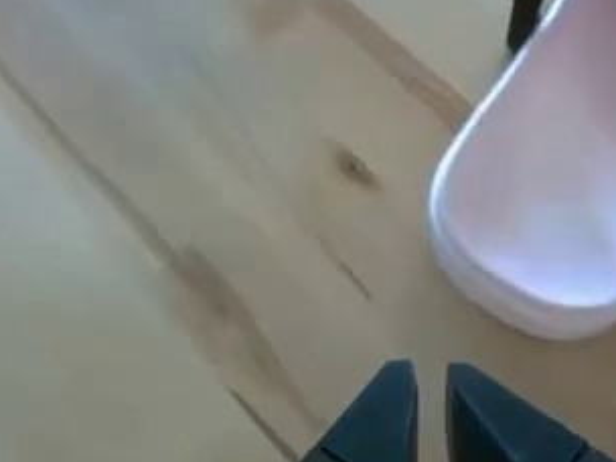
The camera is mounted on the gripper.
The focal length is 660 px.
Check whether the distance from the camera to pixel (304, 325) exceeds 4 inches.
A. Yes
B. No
A
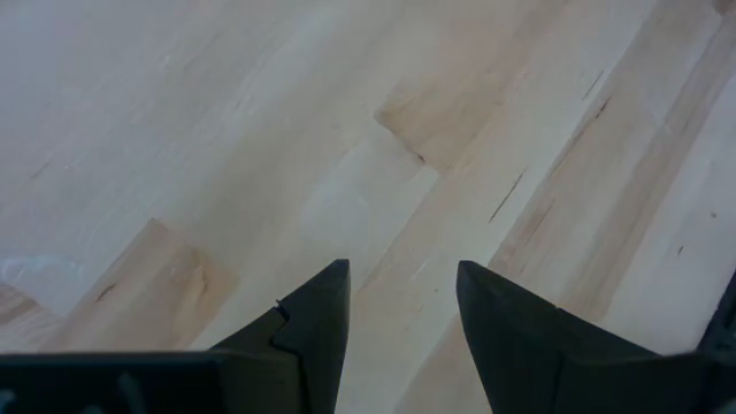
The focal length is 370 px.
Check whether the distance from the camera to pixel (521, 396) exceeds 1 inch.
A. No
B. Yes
B
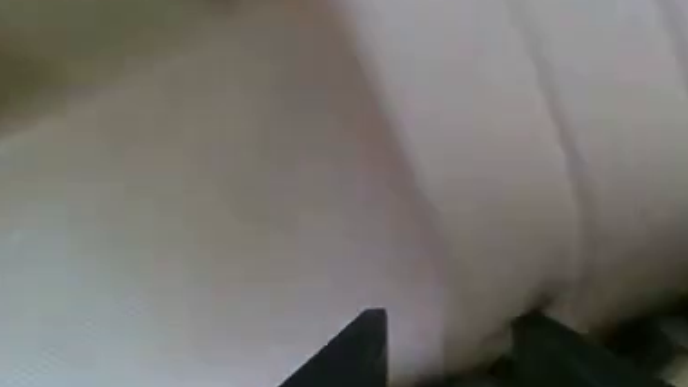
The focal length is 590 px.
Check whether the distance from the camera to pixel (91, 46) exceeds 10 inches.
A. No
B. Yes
A
